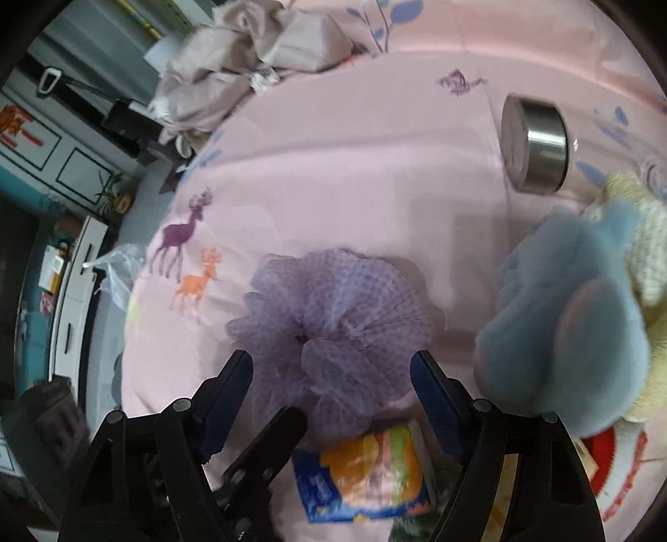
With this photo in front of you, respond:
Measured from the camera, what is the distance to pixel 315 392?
0.120 m

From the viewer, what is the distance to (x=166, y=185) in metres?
1.221

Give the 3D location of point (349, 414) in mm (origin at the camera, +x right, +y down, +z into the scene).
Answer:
(9, 63, 116)

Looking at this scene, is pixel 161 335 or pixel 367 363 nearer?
pixel 367 363

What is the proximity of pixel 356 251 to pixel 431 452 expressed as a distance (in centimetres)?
13.1

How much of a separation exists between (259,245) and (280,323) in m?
0.089

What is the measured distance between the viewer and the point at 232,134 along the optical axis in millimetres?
284

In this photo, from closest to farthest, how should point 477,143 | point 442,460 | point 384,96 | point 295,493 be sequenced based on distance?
point 442,460 → point 295,493 → point 477,143 → point 384,96

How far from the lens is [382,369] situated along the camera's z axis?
123 mm

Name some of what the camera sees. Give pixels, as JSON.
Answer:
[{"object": "purple mesh pouf", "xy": [334, 317]}]

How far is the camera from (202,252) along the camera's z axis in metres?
0.225

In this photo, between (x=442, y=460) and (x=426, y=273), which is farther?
(x=426, y=273)

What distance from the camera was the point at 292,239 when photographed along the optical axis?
0.620 ft

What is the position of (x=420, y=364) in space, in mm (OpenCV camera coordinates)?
(37, 33, 99)

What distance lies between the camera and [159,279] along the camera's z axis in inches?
9.68

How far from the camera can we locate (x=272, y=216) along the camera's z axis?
204mm

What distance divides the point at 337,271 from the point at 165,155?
1.212 metres

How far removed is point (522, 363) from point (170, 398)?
26.1cm
